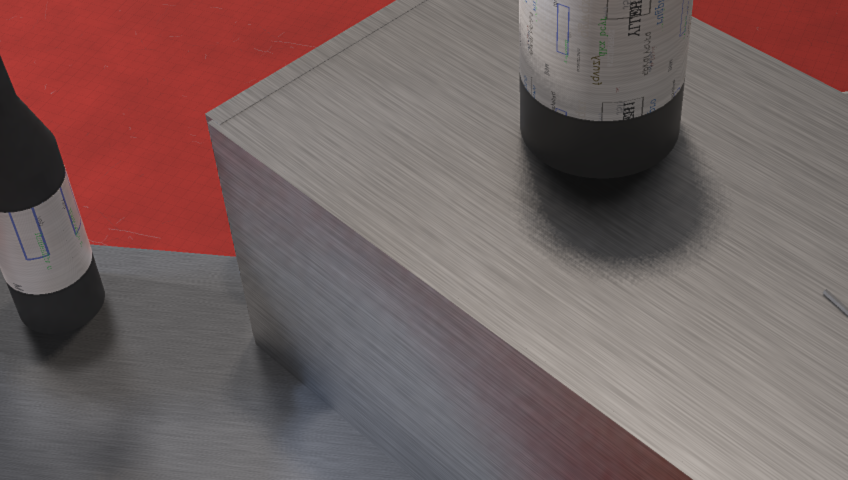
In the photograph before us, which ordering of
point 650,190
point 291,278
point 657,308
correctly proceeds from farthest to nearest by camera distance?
1. point 291,278
2. point 650,190
3. point 657,308

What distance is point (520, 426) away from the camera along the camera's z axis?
69.0 centimetres

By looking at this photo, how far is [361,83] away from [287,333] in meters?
0.171

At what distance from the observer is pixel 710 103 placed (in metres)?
0.769

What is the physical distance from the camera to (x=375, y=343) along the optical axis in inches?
30.30

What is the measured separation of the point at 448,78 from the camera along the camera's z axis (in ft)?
2.616

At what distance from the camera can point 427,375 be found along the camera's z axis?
0.741 m

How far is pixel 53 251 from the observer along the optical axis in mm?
885

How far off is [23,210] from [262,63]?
33.1cm

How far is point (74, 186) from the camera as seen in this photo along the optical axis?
41.00 inches

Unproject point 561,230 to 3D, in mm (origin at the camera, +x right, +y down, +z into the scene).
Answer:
(71, -5, 705)

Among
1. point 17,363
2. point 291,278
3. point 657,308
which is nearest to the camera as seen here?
point 657,308

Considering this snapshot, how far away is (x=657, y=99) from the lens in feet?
2.302

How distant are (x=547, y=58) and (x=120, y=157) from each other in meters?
0.477

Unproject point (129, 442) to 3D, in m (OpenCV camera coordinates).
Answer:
(-0.186, 0.128, 0.866)

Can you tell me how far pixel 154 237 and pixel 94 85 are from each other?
0.195m

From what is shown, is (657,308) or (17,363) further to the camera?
(17,363)

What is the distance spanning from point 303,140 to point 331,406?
195 millimetres

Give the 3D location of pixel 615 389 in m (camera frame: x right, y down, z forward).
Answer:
(0.088, 0.069, 0.630)

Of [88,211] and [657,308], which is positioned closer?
[657,308]

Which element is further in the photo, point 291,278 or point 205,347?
point 205,347

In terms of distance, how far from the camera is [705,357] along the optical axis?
641mm

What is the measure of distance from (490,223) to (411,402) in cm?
12.7
